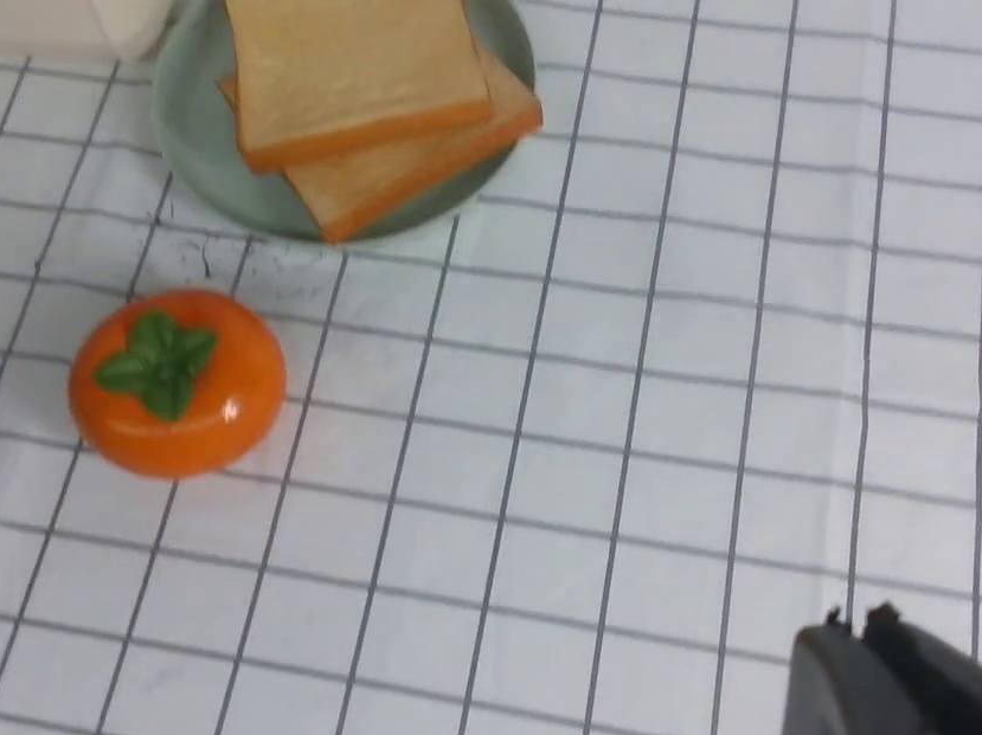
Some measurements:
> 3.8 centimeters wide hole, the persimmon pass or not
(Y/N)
N
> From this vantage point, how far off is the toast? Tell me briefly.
The camera is 48.8 centimeters from the toast.
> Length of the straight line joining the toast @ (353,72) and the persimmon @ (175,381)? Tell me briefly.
Estimated: 16.9 centimeters.
